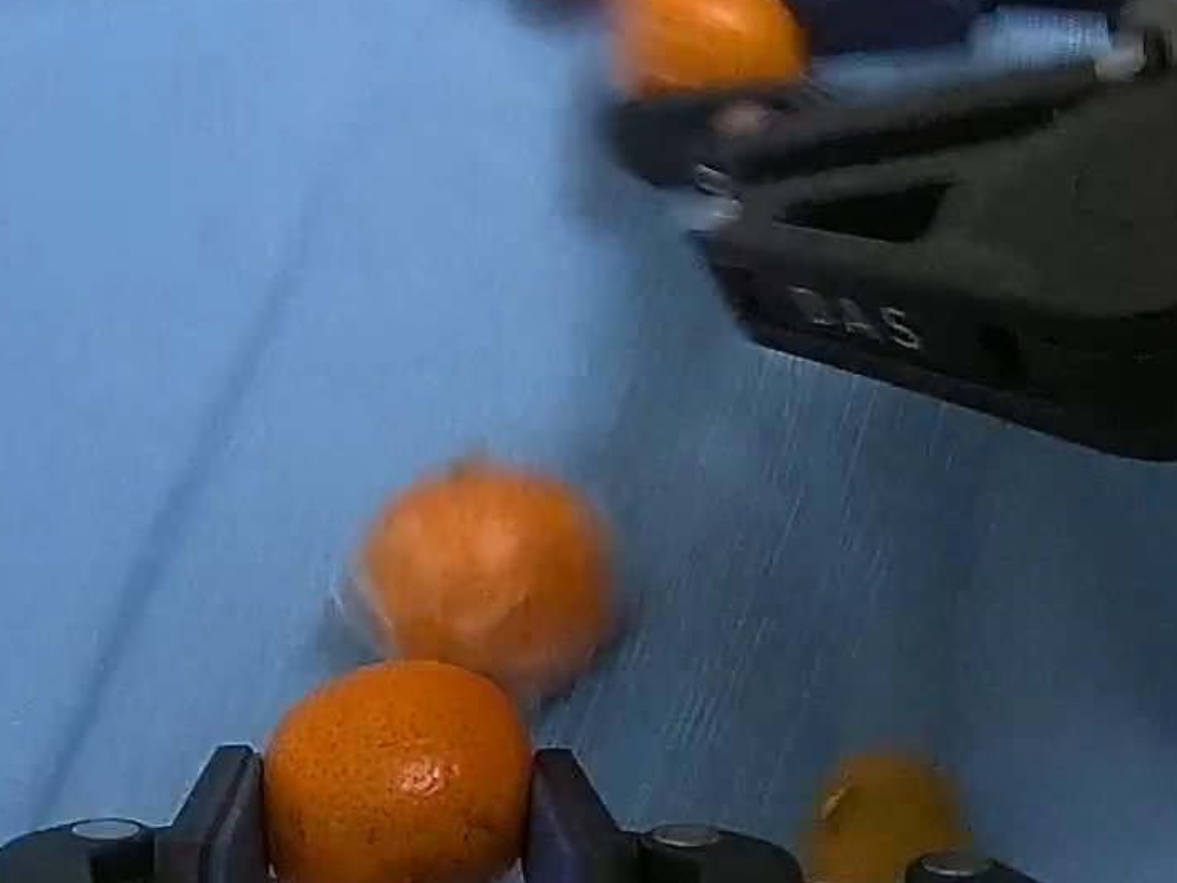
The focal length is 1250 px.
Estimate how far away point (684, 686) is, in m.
0.182
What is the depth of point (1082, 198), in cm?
10.6
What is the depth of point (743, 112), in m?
0.184
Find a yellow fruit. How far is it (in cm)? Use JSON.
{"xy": [883, 820], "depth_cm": 16.4}
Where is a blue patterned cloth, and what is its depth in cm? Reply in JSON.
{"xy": [106, 298], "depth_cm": 23.8}
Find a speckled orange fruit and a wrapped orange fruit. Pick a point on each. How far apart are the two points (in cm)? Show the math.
Speckled orange fruit: at (398, 791), depth: about 13.6 cm
Wrapped orange fruit: at (485, 574), depth: about 16.9 cm
Offset in the image plane: about 2.5 cm
Depth offset = 16.9 - 13.6 = 3.3 cm
Straight-line distance = sqrt(offset in the image plane^2 + depth offset^2) = sqrt(2.5^2 + 3.3^2) = 4.1 cm
